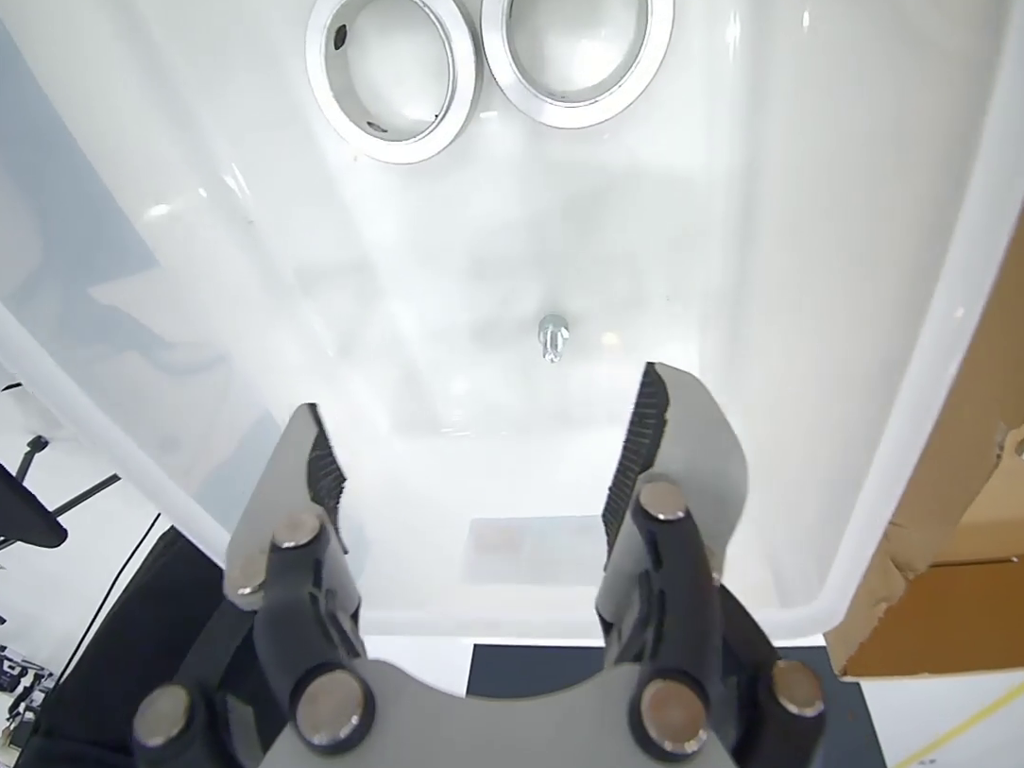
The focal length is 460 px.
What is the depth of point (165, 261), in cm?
18.5
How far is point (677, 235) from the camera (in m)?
0.16
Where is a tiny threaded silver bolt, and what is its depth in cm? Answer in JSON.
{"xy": [551, 335], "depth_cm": 18.5}
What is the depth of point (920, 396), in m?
0.08
